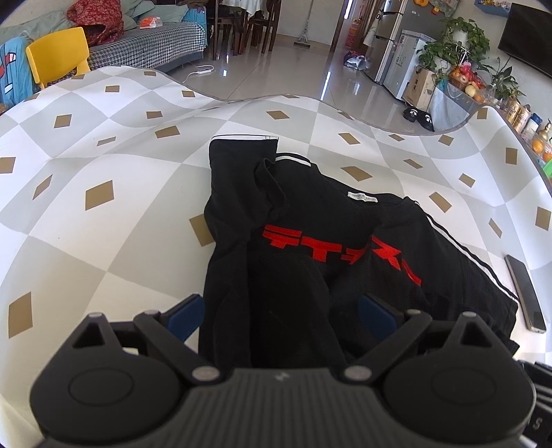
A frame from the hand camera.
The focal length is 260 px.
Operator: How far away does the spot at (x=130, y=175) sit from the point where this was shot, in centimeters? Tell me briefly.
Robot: From the viewpoint of this photo, the spot at (x=130, y=175) is 31.2 cm away.
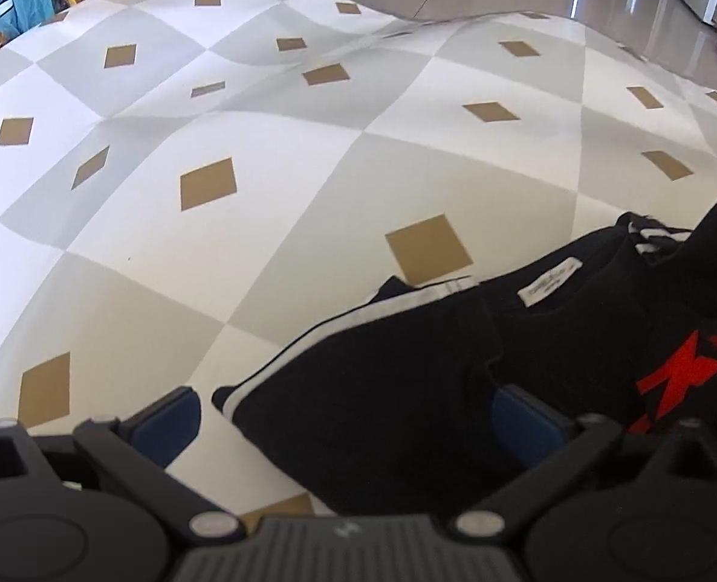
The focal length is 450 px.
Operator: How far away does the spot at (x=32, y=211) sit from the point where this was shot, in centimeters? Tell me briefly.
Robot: From the viewpoint of this photo, the spot at (x=32, y=211) is 36.2 cm away.
